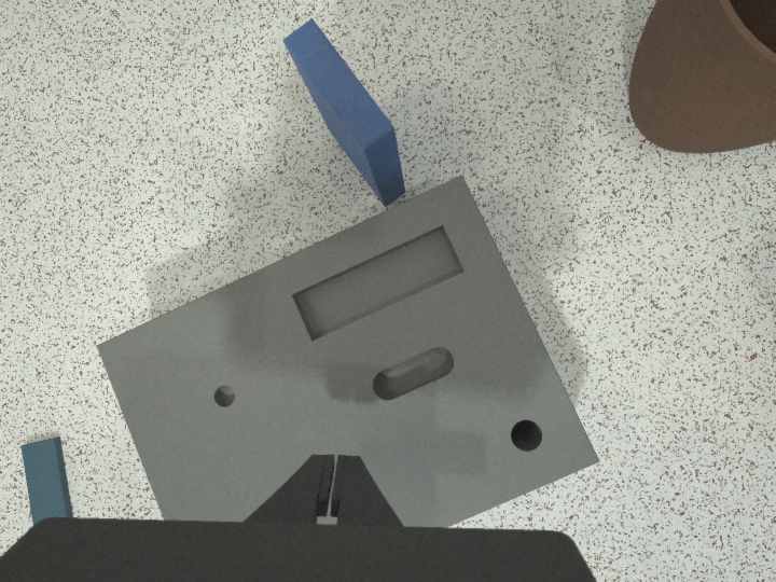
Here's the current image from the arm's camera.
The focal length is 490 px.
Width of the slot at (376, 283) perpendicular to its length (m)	0.018 metres
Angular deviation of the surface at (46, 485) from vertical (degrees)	90°
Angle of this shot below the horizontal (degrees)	84°
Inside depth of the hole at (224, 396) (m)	0.005 metres
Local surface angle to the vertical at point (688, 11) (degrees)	1°
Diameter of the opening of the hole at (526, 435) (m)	0.010 metres
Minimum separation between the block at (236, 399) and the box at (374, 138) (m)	0.010 metres
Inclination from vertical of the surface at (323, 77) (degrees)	90°
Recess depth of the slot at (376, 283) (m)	0.008 metres
